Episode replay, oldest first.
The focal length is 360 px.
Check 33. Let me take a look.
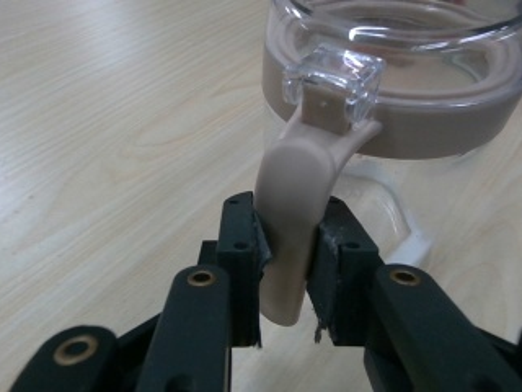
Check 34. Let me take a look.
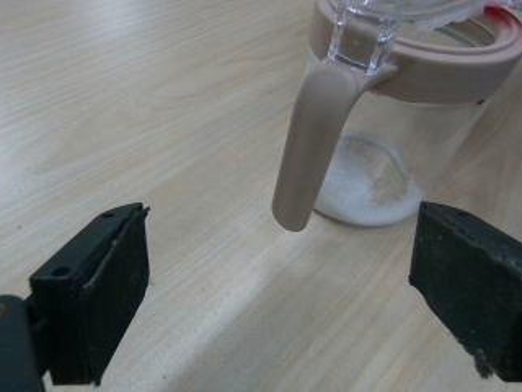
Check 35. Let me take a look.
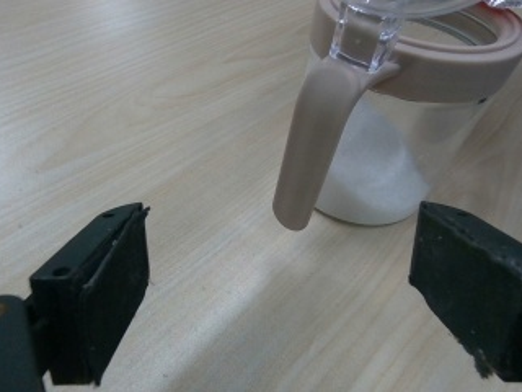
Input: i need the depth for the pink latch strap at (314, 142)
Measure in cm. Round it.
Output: 12
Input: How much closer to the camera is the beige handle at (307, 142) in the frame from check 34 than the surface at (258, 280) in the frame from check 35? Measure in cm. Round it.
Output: 4
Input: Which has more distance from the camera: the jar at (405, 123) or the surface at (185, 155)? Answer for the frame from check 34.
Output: surface at (185, 155)
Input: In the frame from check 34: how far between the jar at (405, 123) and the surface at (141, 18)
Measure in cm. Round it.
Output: 27
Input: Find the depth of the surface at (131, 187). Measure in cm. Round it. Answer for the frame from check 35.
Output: 18
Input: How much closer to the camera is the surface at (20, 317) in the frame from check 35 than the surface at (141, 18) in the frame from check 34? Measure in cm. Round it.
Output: 26
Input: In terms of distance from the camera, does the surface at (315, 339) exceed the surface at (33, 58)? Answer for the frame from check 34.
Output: Nope
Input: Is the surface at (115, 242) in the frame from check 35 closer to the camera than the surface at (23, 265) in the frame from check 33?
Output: Yep
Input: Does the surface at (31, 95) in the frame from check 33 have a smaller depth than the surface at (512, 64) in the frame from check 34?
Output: Nope
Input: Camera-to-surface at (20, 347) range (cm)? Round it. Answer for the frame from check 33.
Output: 14
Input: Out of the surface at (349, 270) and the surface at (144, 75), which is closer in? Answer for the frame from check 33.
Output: surface at (349, 270)
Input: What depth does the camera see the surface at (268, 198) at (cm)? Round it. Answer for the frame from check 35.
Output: 19
